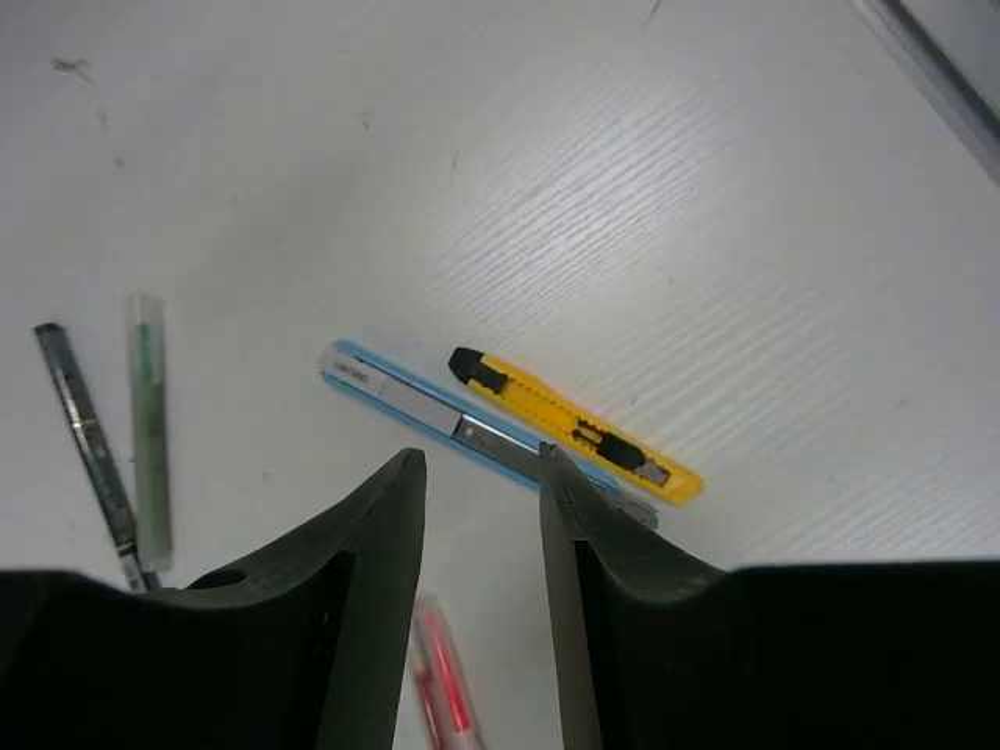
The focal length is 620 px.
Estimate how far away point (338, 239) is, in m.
0.25
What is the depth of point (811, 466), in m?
0.22
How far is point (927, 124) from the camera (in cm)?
20.6
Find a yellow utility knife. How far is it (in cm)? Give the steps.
Position in the image: (508, 386)
Opposite edges: (454, 354), (691, 496)
Apparent span = sqrt((691 - 454)^2 + (496 - 354)^2) = 276 px
True span ≈ 10.0 cm
Depth = focal length * true span / apparent span = 620 * 10.0 / 276 = 22.5 cm
